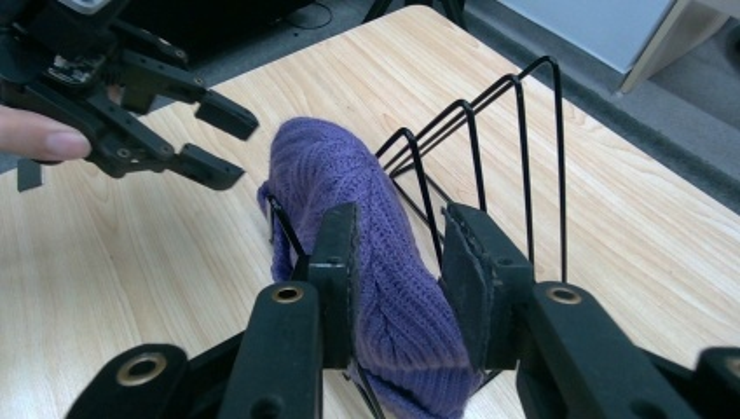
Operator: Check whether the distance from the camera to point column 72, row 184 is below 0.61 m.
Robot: yes
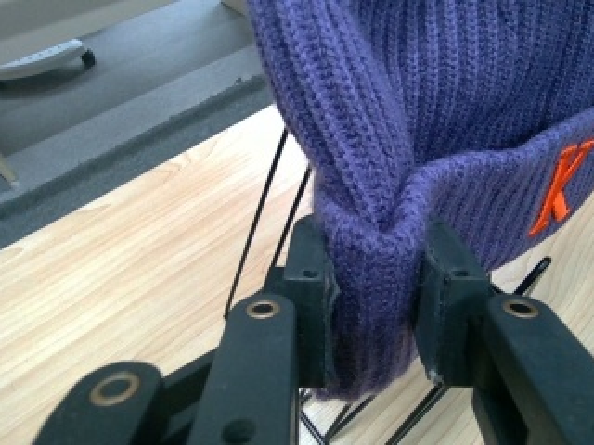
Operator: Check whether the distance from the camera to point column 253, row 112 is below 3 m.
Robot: yes
